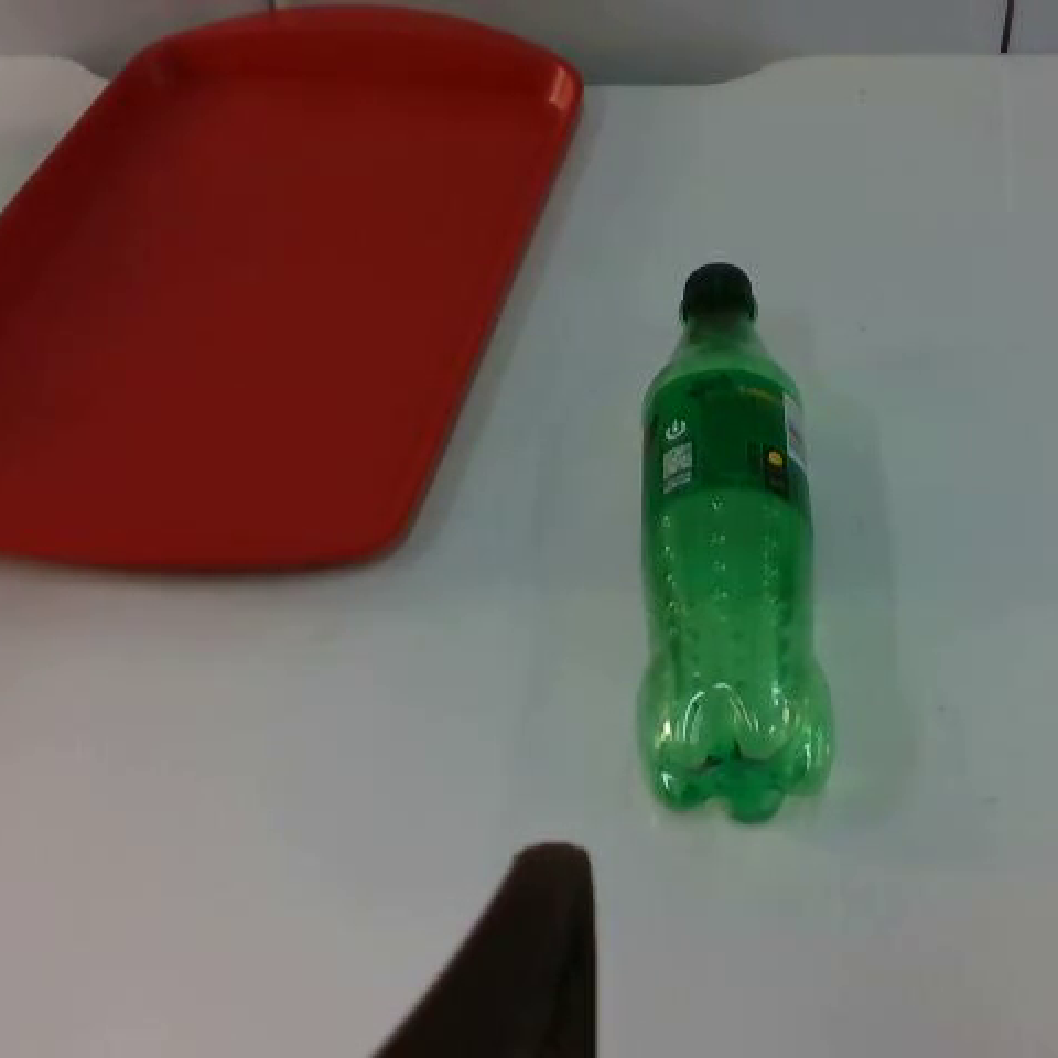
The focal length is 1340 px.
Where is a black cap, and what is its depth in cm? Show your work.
Position in the image: (715, 287)
Endpoints: (683, 292), (749, 290)
Span in pixels = sqrt((749 - 683)^2 + (292 - 290)^2) = 66 px
Physical span ≈ 2.7 cm
Depth = focal length * physical span / span in pixels = 1340 * 2.7 / 66 = 54.8 cm
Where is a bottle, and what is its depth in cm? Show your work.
Position in the image: (735, 704)
Endpoints: (644, 543), (810, 543)
Span in pixels = 810 - 644 = 166 px
Physical span ≈ 5.6 cm
Depth = focal length * physical span / span in pixels = 1340 * 5.6 / 166 = 45.2 cm
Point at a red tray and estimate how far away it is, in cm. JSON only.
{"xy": [221, 320], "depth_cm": 61.4}
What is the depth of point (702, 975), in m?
0.404
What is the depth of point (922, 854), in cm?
42.4
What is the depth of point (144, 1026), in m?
0.405
